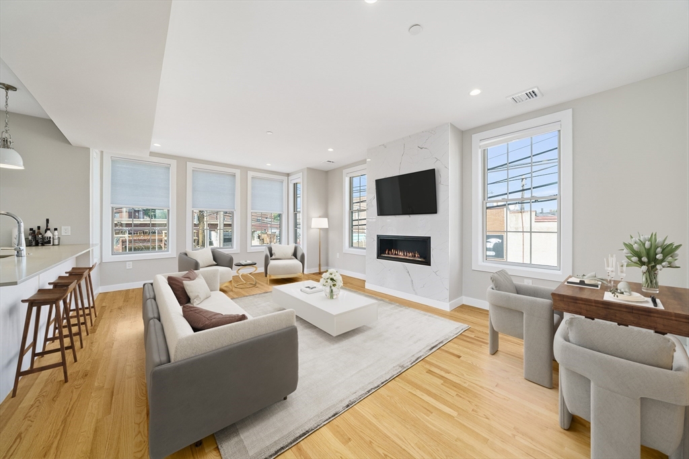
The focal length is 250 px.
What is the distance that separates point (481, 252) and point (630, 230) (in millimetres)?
1601

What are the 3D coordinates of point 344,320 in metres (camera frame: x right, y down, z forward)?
(0.00, 1.00, 2.75)

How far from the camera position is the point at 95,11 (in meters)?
1.40

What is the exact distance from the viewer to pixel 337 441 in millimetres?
1535

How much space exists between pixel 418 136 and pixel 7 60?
4393 millimetres

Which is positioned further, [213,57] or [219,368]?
[213,57]

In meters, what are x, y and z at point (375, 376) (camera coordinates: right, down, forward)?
(0.27, 1.27, 2.17)

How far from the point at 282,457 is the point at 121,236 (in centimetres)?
560

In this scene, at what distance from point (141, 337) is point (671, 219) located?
587 cm

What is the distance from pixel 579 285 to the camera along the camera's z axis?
2.12m

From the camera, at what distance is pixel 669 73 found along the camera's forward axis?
255 centimetres

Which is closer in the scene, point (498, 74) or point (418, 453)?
point (418, 453)

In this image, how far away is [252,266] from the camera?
20.3 feet

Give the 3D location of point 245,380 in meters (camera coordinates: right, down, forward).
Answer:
(-0.60, 0.92, 1.53)

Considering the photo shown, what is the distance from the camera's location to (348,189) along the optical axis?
6.49m

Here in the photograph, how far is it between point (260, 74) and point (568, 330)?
127 inches

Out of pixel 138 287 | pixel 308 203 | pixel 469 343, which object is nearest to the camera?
pixel 469 343

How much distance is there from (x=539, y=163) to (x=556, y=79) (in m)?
1.14

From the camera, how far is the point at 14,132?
330 centimetres

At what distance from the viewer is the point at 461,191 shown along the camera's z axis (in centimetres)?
414

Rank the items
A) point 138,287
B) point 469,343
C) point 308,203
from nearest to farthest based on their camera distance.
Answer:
point 469,343 → point 138,287 → point 308,203

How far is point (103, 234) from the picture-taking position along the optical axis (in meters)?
4.71

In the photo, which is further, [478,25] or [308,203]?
[308,203]
